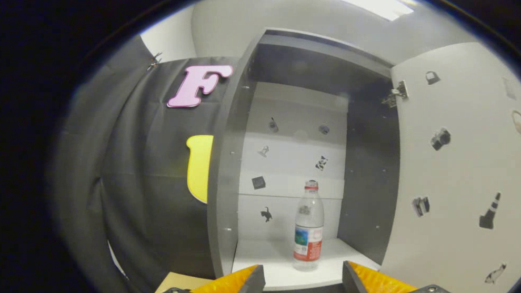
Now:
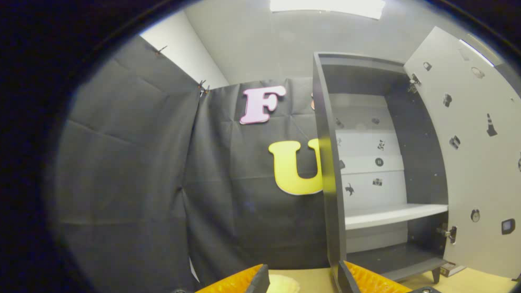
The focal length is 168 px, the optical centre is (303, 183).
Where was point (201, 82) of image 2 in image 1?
[157, 55]
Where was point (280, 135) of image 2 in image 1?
[204, 127]
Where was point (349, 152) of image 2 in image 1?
[275, 167]
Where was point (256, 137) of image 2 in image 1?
[177, 125]
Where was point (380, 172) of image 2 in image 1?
[311, 198]
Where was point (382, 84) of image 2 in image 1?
[351, 84]
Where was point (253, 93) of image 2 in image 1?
[195, 71]
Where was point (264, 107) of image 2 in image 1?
[200, 88]
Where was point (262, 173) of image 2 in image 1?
[174, 172]
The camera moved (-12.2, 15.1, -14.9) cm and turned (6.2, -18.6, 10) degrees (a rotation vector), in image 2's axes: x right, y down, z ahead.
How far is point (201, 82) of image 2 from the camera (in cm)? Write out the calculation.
Match in image 1: (157, 55)
Lens distortion: too large to triangulate
Depth by eye ≈ 91.0 cm
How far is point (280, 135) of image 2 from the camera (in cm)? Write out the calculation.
Match in image 1: (204, 127)
Lens distortion: too large to triangulate
Depth by eye ≈ 87.5 cm
